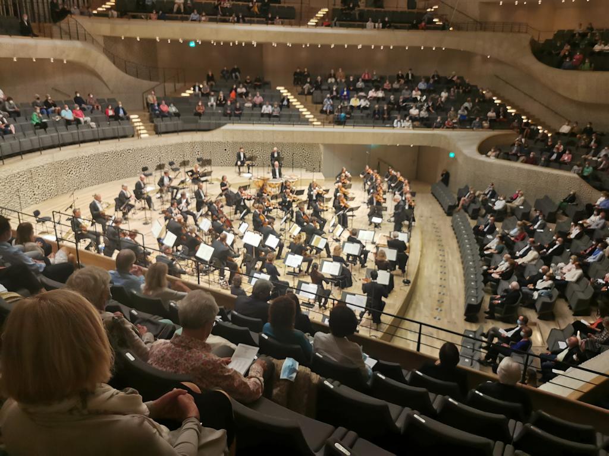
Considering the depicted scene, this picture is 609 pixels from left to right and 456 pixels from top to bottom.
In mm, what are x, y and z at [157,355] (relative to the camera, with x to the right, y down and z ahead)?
(-862, 751, 2877)

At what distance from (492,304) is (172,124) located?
15061mm

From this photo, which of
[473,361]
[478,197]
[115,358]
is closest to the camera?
[115,358]

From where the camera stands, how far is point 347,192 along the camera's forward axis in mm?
16422

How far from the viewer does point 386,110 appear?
71.6 feet

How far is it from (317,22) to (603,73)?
12.7 meters

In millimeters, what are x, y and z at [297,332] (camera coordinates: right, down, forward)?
(-55, 845, 3977)

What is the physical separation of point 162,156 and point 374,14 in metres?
12.5

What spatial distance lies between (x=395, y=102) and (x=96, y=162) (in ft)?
42.4

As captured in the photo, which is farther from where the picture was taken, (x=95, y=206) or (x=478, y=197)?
(x=478, y=197)

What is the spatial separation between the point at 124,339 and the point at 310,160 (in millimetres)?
19699

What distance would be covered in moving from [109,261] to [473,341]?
20.8ft

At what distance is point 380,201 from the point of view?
611 inches

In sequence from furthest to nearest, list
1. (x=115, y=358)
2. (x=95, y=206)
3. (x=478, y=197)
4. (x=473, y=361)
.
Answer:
1. (x=478, y=197)
2. (x=95, y=206)
3. (x=473, y=361)
4. (x=115, y=358)

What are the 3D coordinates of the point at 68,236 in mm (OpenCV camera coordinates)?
(-5609, 205, 11680)

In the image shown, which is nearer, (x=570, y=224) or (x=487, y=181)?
(x=570, y=224)

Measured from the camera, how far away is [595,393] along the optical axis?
5.67 m

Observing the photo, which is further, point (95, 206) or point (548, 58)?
point (548, 58)

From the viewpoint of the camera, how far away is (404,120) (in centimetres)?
2166

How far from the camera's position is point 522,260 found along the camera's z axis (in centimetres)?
1142

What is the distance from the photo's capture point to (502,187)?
17.3 metres

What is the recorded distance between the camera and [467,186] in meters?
18.3

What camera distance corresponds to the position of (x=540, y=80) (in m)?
20.1
